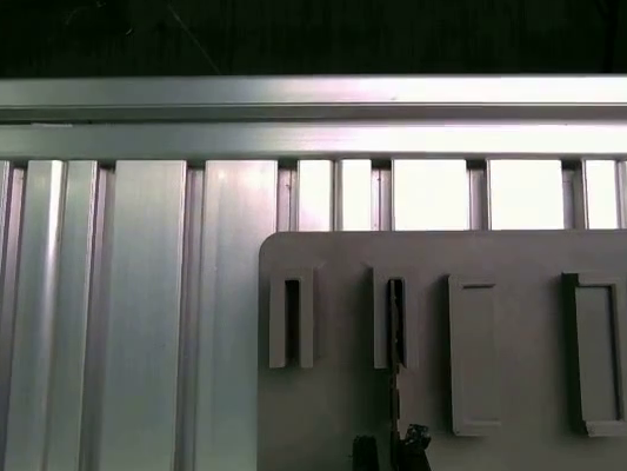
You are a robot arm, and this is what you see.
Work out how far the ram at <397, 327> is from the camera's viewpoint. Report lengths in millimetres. 163 millimetres.
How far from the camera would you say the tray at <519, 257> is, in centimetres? 18.2 centimetres.
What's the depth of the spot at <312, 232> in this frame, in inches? 7.4 inches.
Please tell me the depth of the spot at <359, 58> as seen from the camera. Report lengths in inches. 39.5 inches.
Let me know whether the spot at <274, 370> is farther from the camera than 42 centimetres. No.
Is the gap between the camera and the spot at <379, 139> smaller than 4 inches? No.
